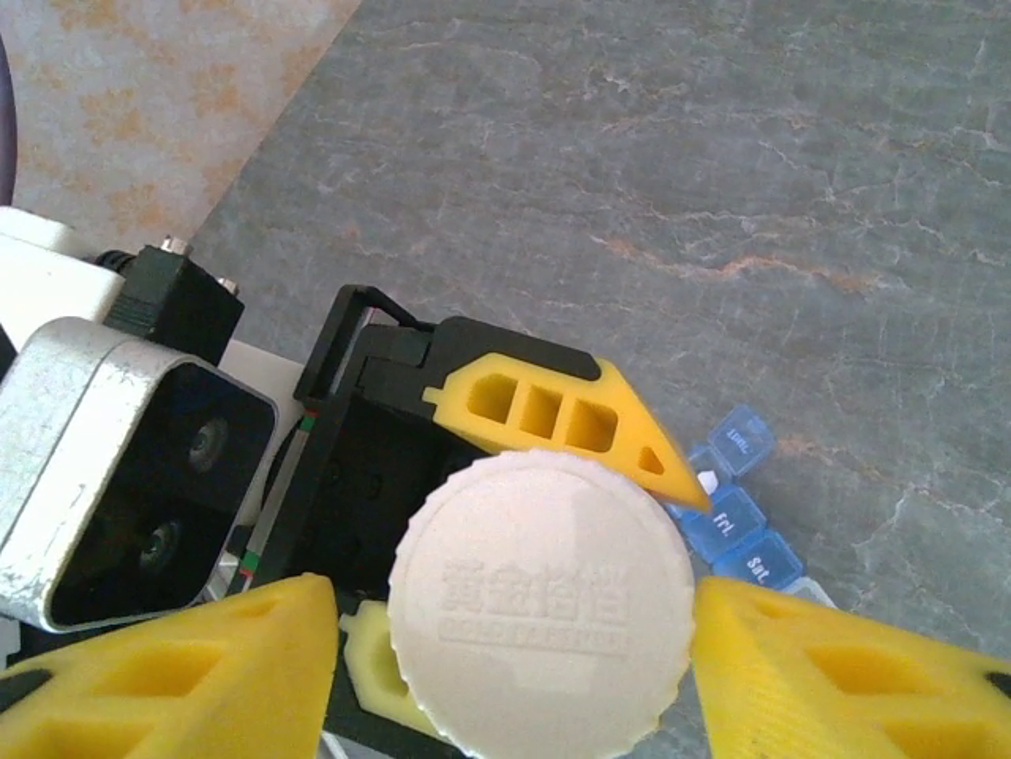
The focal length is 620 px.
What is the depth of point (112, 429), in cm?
8.5
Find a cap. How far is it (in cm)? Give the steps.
Location: (542, 584)
Opposite edges: (389, 604), (691, 604)
Size in pixels = 691 − 389 = 302 px
Real size ≈ 4.0 cm
Distance from the camera = focal length × real size / size in pixels = 620 × 4.0 / 302 = 8.2 cm
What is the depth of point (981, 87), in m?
0.342
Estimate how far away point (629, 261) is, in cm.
41.2
